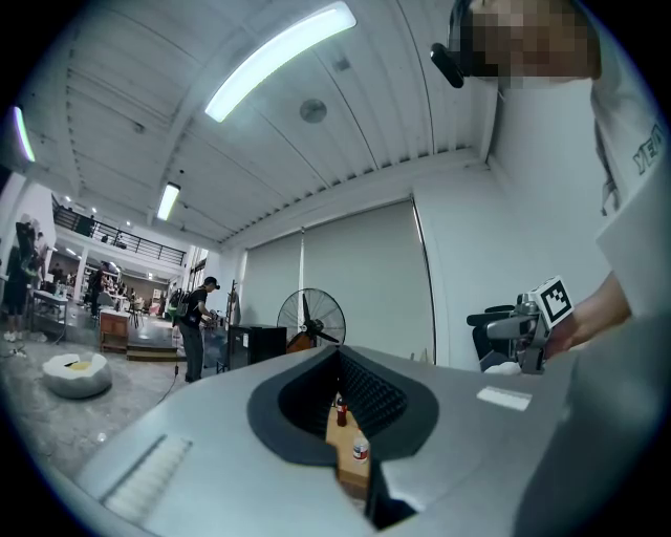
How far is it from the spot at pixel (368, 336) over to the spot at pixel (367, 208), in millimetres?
1646 millimetres
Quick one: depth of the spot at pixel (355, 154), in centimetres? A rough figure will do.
160 centimetres
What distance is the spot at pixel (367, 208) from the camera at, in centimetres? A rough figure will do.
206 centimetres
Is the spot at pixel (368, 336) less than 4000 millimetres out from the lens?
yes
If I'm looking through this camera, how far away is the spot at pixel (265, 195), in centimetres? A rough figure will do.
222 centimetres
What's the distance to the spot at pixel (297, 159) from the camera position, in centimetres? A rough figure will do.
164 centimetres
